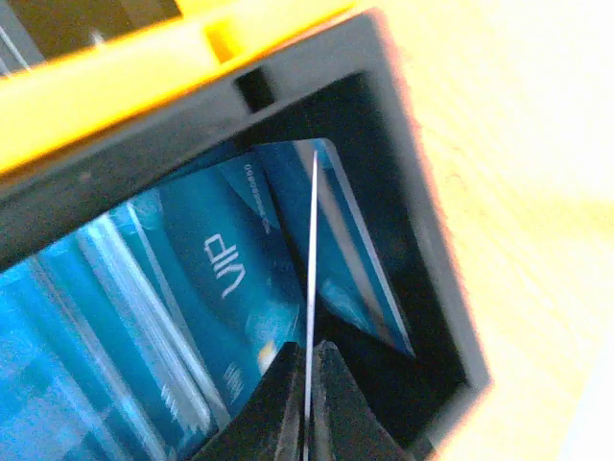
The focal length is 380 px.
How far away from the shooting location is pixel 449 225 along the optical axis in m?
0.221

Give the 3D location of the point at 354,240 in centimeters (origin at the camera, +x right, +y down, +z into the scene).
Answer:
(1.6, 0.4, 12.3)

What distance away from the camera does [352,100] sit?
0.090 metres

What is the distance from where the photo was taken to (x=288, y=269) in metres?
0.163

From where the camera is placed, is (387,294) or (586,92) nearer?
(387,294)

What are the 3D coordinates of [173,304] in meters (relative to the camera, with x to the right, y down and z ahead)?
(-0.047, 0.027, 0.131)

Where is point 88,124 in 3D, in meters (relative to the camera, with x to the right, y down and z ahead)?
(-0.032, -0.015, 0.054)

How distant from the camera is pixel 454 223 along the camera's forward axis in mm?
224

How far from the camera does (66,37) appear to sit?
0.363 ft

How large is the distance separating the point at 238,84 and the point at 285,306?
11.5 cm

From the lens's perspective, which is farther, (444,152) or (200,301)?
(444,152)

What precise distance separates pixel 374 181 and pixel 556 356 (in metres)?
0.325

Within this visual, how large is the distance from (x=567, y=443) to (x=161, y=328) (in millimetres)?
420

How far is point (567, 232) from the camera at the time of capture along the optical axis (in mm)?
302

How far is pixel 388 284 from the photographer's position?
4.76 inches

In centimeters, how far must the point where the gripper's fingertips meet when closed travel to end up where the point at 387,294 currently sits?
4.0

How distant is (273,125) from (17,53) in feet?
0.246

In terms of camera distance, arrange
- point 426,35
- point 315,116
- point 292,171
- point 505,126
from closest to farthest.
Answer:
point 315,116 → point 292,171 → point 426,35 → point 505,126

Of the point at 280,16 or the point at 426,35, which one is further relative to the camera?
the point at 426,35

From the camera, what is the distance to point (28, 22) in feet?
0.347

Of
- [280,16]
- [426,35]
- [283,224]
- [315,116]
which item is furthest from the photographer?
[426,35]

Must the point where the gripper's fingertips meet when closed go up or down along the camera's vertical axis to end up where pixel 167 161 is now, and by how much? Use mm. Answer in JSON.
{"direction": "up", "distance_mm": 43}

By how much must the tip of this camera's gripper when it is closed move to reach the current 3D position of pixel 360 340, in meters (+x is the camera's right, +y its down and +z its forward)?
(0.020, 0.012, 0.055)

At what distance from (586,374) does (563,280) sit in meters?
0.127

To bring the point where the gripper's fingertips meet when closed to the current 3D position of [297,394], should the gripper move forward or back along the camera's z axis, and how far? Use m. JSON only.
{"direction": "back", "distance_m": 0.029}

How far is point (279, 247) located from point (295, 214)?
0.021 metres

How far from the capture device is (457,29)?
0.203 metres
